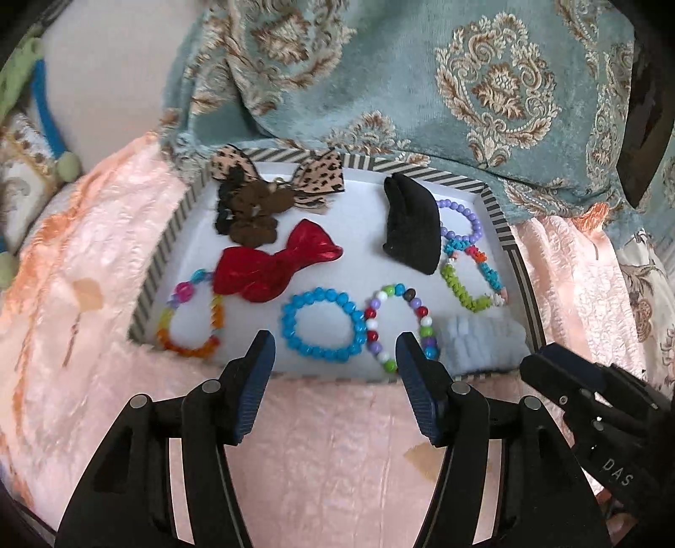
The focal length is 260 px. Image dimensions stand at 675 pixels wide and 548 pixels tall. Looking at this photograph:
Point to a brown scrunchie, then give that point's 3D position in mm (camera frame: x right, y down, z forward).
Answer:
[249,215], at (-75, -54, 218)

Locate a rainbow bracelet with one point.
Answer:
(190, 320)

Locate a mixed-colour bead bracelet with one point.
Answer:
(399, 322)

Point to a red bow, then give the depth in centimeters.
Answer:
[274, 265], 19.3 centimeters

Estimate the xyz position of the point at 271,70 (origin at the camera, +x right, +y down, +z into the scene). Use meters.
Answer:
(-0.079, -0.259, 0.245)

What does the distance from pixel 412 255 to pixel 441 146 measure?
0.595 ft

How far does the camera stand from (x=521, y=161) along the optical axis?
0.291m

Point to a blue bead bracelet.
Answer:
[322,323]

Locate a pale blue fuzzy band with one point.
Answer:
(481, 337)

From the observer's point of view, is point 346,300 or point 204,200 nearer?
point 346,300

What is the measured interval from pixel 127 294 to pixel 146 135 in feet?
1.122

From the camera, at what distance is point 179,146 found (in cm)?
26.8

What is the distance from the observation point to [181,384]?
0.514ft

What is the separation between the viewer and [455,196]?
0.949ft

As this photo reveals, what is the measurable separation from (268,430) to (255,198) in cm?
18.8

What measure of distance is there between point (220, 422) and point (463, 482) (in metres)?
0.068

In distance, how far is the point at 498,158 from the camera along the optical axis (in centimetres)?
29.1

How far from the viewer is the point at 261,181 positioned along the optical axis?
0.234 m

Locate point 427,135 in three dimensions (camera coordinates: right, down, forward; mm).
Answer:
(119, -181, 283)

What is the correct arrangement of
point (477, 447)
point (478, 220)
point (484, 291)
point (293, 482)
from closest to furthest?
point (477, 447) < point (293, 482) < point (484, 291) < point (478, 220)

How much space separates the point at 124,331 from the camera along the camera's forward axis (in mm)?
153

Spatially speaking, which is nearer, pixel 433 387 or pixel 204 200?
pixel 433 387

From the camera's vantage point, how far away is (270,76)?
0.818 feet
